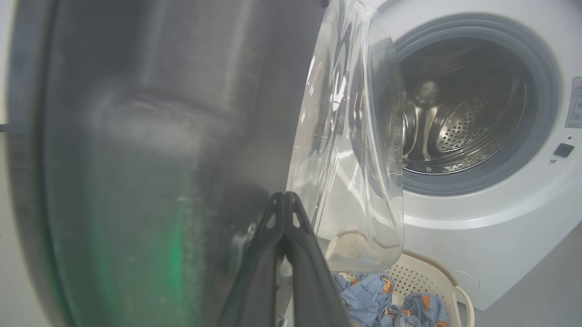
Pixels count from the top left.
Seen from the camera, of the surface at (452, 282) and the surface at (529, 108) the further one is the surface at (452, 282).
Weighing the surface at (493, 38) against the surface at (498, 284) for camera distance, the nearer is the surface at (493, 38).
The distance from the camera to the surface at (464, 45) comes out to 36.5cm.
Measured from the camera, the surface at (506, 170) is 41.4cm away.
